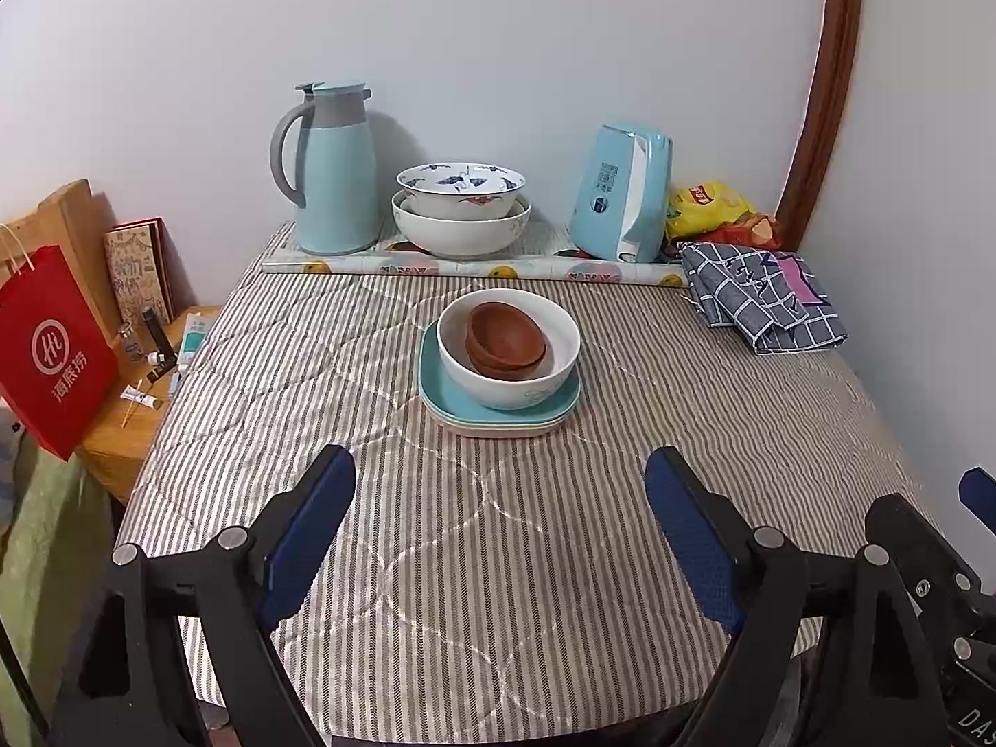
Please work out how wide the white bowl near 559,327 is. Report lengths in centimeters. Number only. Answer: 12
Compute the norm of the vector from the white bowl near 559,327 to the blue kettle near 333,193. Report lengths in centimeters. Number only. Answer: 36
